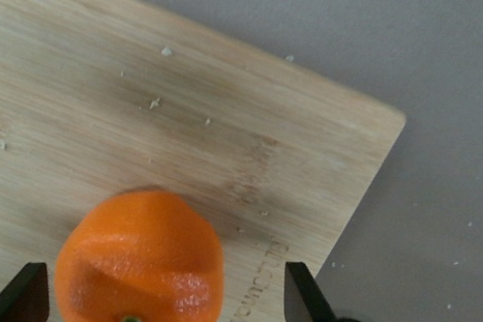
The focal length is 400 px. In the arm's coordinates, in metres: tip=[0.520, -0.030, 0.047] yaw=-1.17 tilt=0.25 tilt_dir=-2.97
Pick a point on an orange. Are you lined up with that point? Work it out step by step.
Orange: pixel (140, 280)
Where the gripper would land: (167, 270)
Offset right in the picture ~ -0.008 m
Offset up in the picture ~ 0.007 m (measured parallel to the ground, though from here the point appears below the landing spot)
Picture right, in the arm's axes = (cos(yaw), sin(yaw)) = (cos(-1.17), sin(-1.17)) = (0.390, -0.921)
Picture up, in the arm's axes = (-sin(yaw), cos(yaw)) = (0.921, 0.390)
Move = offset right * picture right + offset up * picture up = -0.008 * (0.390, -0.921) + 0.007 * (0.921, 0.390) = (0.003, 0.010) m
New position = tip + move = (0.520, -0.030) + (0.003, 0.010) = (0.523, -0.020) m
Length of the move = sqrt(0.003**2 + 0.010**2) = 0.010 m
Lined up (within 0.02 m)? 0.010 < 0.02, so yes
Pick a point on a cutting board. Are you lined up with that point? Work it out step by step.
Cutting board: pixel (48, 93)
Where the gripper would land: (167, 270)
Offset right in the picture ~ -0.057 m
Offset up in the picture ~ 0.064 m
Picture right, in the arm's axes = (cos(yaw), sin(yaw)) = (cos(-1.17), sin(-1.17)) = (0.390, -0.921)
Picture up, in the arm's axes = (-sin(yaw), cos(yaw)) = (0.921, 0.390)
Move = offset right * picture right + offset up * picture up = -0.057 * (0.390, -0.921) + 0.064 * (0.921, 0.390) = (0.037, 0.077) m
New position = tip + move = (0.520, -0.030) + (0.037, 0.077) = (0.557, 0.047) m
Length of the move = sqrt(0.037**2 + 0.077**2) = 0.085 m
Lined up (within 0.02 m)? 0.085 >= 0.02, so no
